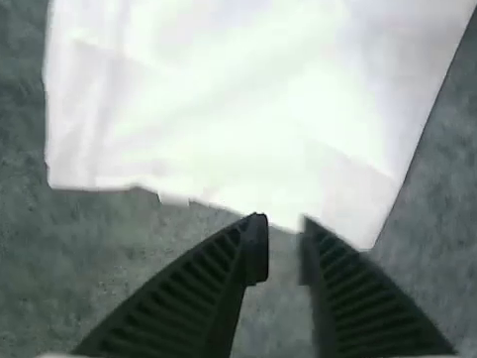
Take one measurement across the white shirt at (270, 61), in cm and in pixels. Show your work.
Real span ≈ 18.8 cm
Opposite edges: (47, 17), (436, 94)
Apparent span = √((436 - 47)² + (94 - 17)²) = 397 px
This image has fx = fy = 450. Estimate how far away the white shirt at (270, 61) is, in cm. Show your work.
Depth = focal length · real span / apparent span = 450 · 18.8 / 397 = 21.3 cm
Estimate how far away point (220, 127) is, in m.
0.225
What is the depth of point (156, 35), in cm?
21.0
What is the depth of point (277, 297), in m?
0.258
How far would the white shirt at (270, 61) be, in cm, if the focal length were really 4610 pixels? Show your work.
Depth = focal length · real span / apparent span = 4610 · 18.8 / 397 = 218.3 cm
